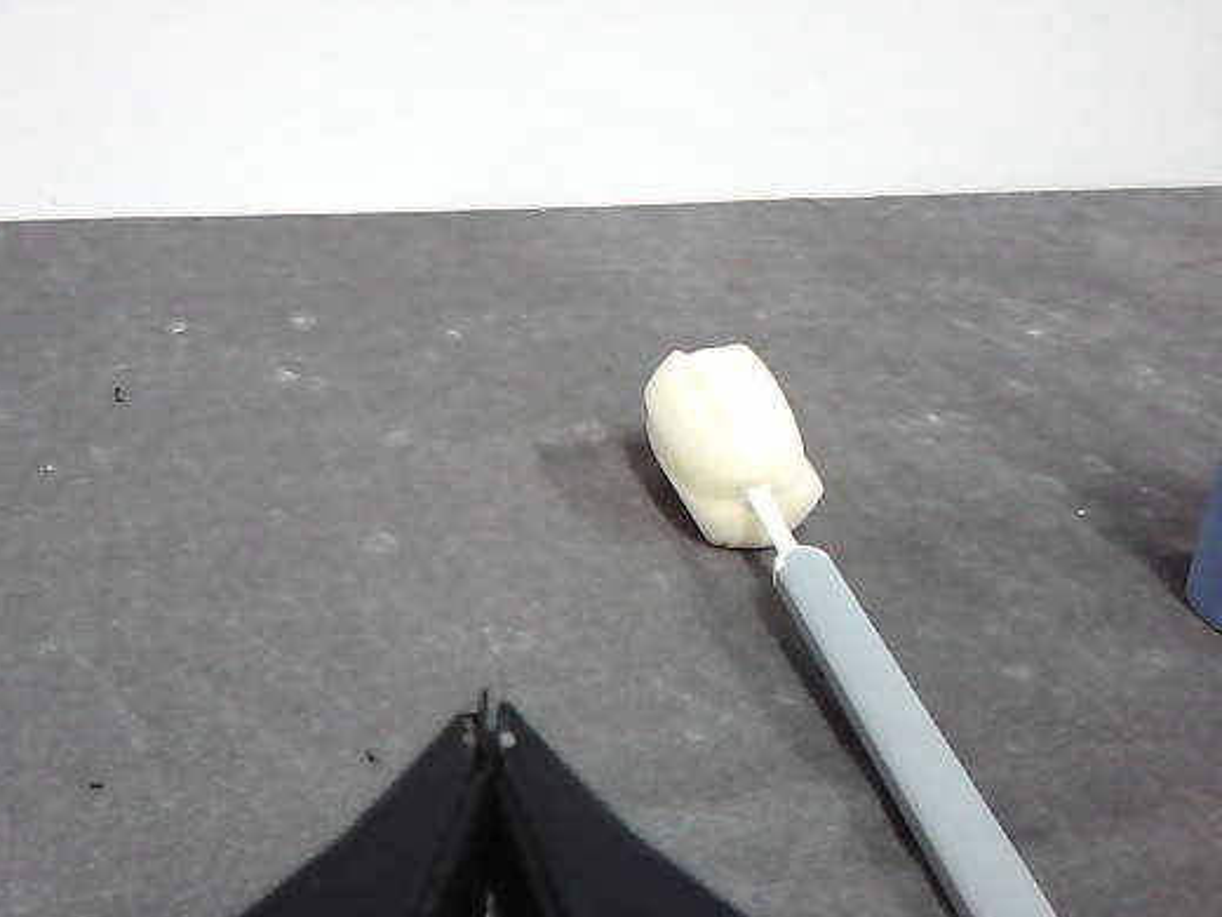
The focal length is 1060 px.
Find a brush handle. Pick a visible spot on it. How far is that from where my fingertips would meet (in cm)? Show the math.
Where the fingertips would meet: pixel (487, 739), depth ≈ 13.3 cm
Brush handle: pixel (990, 885), depth ≈ 25.6 cm
Ahead = object depth - fingertip depth = 25.6 - 13.3 = 12.3 cm
Right of the fingertips ≈ 12.0 cm
Down from the fingertips ≈ 6.0 cm
Straight-line distance = √(ahead² + right² + down²) = √(12.3² + 12.0² + 6.0²) = 18.2 cm
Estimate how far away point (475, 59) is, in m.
0.694
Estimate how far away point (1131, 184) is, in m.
0.883
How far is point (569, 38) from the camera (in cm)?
70.4
